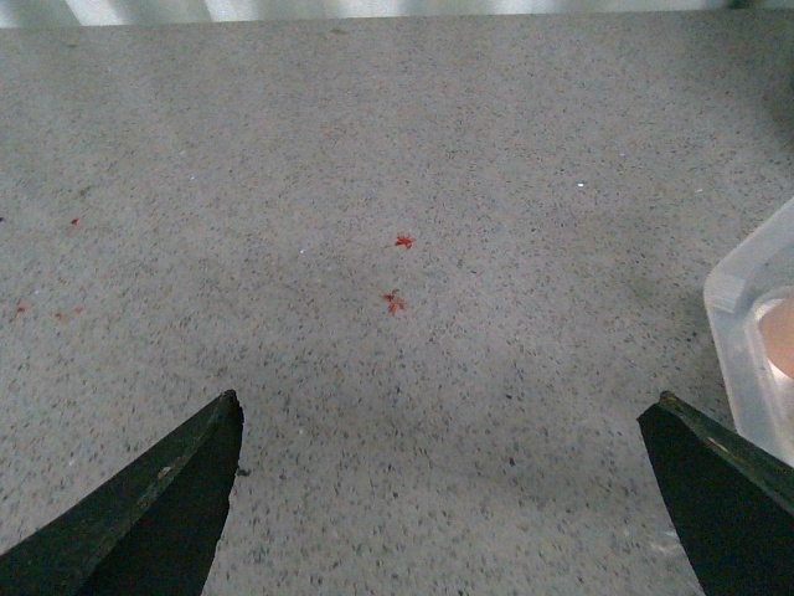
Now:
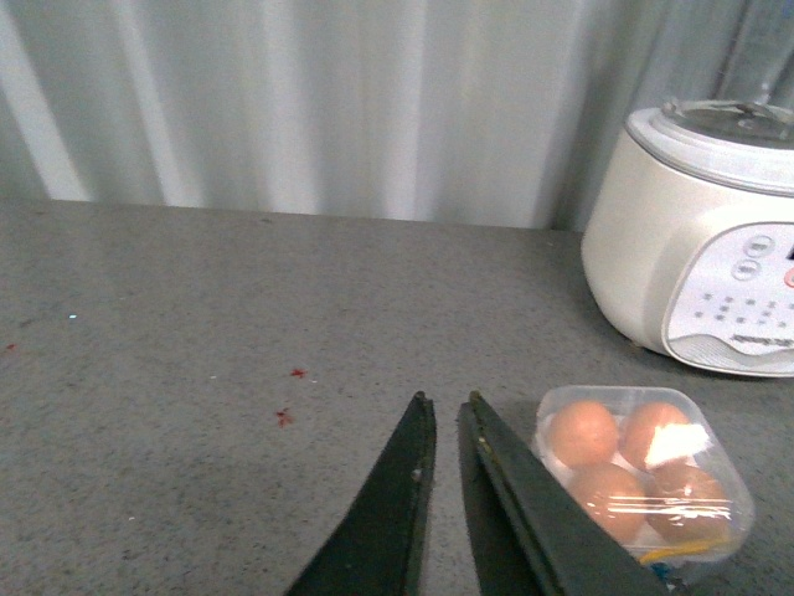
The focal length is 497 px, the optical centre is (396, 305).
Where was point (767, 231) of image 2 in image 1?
out of view
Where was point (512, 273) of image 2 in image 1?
[678, 83]
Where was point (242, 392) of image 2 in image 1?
[339, 271]
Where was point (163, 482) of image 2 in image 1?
[263, 388]
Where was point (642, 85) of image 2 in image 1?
out of view
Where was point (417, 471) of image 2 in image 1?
on the gripper
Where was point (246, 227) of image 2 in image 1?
[314, 43]
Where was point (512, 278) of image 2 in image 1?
[679, 91]
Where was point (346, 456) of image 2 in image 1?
[477, 354]
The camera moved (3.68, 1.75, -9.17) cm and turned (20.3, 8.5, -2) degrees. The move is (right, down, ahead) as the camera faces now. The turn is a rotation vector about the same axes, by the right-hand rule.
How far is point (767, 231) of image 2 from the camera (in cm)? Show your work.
Same point in image 1: out of view, so can't triangulate
Estimated depth ≈ 33.2 cm
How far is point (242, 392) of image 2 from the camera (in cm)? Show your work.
Same point in image 1: (339, 271)
Lens distortion: small
Without the rotation = (339, 271) rotated by (-20.3, -8.5, 2) degrees = (256, 450)
Shift in y = 450 − 392 = 58 px
Pixels from centre = 450 − 305 = 145 px
Depth = (focal length × move down − pixels from centre × move ahead) / shift = (497 × 1.75 − 145 × (-9.17)) / 58 = (869.75 − (-1329.65)) / 58 = 2199.4 / 58 = 37.9 cm
